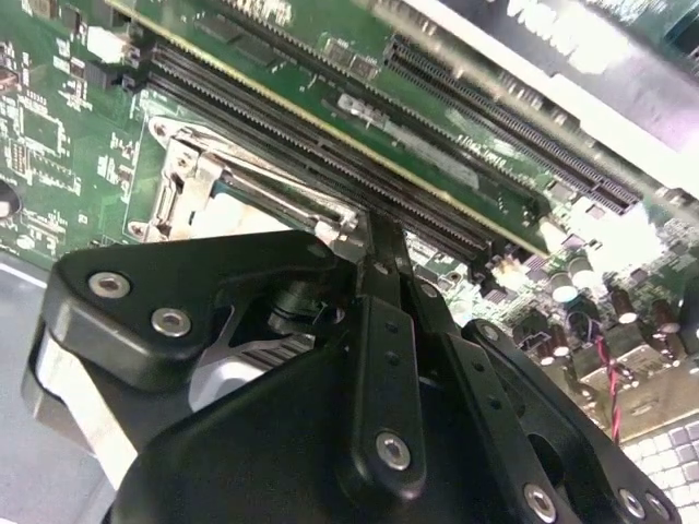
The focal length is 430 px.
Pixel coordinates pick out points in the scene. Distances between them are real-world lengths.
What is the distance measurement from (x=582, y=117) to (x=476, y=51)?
0.018m

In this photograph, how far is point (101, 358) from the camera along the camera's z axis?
68 mm

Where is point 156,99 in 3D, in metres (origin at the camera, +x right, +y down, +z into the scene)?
(-0.068, -0.057, 0.154)

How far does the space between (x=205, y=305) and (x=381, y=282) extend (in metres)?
0.051

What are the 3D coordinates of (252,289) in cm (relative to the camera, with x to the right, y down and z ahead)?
(-2.1, 0.7, 9.7)

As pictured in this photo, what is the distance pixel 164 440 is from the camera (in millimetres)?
57

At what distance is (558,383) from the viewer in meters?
0.188

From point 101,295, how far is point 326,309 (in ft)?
0.191

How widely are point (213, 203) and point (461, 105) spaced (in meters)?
0.099

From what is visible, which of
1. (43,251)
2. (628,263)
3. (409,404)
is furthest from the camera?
(43,251)

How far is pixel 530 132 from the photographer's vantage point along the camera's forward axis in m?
0.126

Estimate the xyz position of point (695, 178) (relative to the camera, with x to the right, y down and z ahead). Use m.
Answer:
(0.053, -0.012, 0.065)

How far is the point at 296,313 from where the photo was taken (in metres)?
0.113

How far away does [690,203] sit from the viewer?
6.8 cm

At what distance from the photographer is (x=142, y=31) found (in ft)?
0.425

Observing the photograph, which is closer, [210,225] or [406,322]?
[406,322]

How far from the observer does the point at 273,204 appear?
6.67 inches

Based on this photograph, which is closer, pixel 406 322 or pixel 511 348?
pixel 406 322

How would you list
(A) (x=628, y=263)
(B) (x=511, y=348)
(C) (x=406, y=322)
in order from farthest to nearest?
1. (A) (x=628, y=263)
2. (B) (x=511, y=348)
3. (C) (x=406, y=322)

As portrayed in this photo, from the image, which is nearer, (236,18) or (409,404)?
(409,404)

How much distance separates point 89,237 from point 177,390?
6.67 inches

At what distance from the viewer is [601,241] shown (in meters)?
0.156
